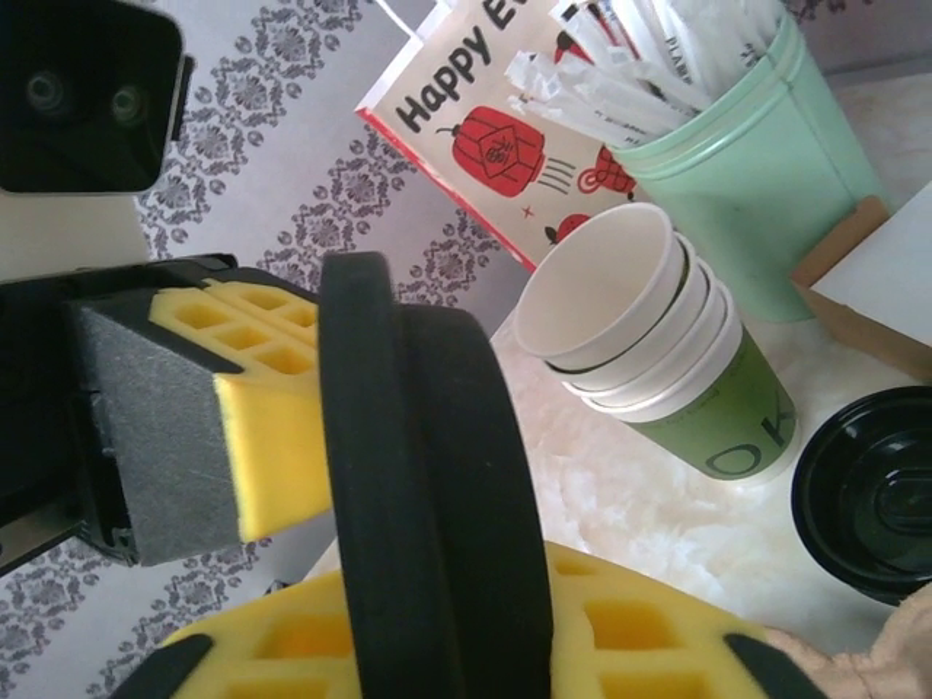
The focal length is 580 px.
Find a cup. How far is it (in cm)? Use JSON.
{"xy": [606, 283], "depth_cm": 27.7}
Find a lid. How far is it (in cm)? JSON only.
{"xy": [862, 484], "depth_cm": 25.6}
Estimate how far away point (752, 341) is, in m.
0.27
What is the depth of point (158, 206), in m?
0.54
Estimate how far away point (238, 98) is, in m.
0.54
